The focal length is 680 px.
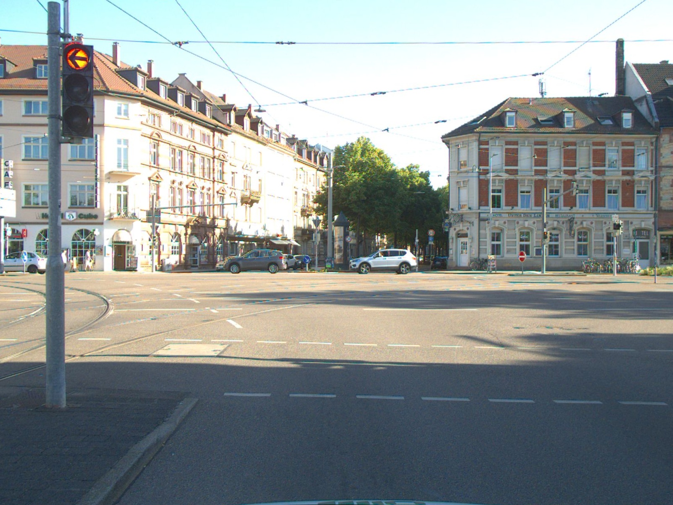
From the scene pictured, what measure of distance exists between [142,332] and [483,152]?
4971cm

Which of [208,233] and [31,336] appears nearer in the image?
[31,336]

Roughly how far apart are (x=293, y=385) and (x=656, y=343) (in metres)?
7.09

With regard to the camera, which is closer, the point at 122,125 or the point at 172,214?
the point at 122,125

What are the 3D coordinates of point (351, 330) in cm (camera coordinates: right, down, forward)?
(28, 136, 1248)

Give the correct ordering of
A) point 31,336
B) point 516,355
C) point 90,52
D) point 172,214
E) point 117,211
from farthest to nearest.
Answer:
1. point 172,214
2. point 117,211
3. point 31,336
4. point 516,355
5. point 90,52

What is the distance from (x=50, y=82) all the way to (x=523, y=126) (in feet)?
185

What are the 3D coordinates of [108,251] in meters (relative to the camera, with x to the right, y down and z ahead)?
(-19.16, -0.11, 56.97)

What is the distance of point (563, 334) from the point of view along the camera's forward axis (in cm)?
1233

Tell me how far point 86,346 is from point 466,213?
5101 centimetres

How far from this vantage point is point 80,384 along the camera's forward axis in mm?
7206

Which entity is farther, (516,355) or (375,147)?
(375,147)

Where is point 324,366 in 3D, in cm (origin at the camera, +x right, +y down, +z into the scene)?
(-15, 139, 868)

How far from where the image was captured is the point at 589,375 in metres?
8.50

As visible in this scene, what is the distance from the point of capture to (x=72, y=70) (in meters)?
6.06

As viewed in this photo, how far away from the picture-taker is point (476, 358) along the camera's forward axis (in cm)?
968

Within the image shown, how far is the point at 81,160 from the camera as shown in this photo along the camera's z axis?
57189 millimetres

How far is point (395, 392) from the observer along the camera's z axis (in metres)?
7.28

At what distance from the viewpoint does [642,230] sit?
5838cm

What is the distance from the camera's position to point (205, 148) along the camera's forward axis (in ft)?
235

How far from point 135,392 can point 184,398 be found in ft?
2.01

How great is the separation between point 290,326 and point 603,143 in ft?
171

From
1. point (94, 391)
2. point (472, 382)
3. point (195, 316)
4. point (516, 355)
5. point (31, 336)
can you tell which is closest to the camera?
point (94, 391)
